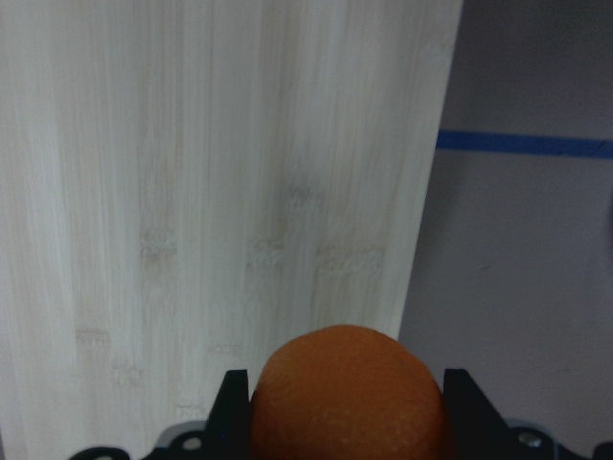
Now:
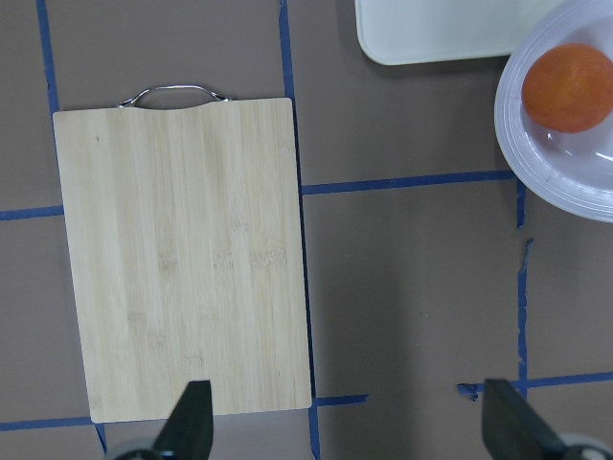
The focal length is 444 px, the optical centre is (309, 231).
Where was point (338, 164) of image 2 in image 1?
[519, 99]
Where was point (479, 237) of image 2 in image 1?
out of view
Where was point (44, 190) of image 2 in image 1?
out of view
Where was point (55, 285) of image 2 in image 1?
out of view
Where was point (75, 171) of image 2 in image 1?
out of view
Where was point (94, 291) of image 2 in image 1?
[10, 283]
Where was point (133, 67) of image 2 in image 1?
out of view
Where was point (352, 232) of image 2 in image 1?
[507, 232]
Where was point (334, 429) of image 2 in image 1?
out of view
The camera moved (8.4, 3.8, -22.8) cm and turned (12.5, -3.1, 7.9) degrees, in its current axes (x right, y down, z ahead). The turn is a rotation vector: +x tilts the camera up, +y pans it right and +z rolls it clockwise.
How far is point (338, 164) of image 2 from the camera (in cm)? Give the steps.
Match in image 1: (519, 99)
Lens distortion: small
Without the rotation = (519, 99) rotated by (-12.5, 3.1, -7.9) degrees = (525, 169)
Parallax in x = 525 - 338 = 187 px
Pixels from centre = 525 - 309 = 216 px
Depth = (focal length · move right - pixels from centre · move ahead) / parallax = (444 · 8.4 - 216 · (-22.8)) / 187 = (3729.6 - (-4924.8)) / 187 = 8654.4 / 187 = 46.3 cm
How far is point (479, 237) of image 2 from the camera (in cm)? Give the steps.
Match in image 1: out of view, so can't triangulate
Depth ≈ 47.5 cm
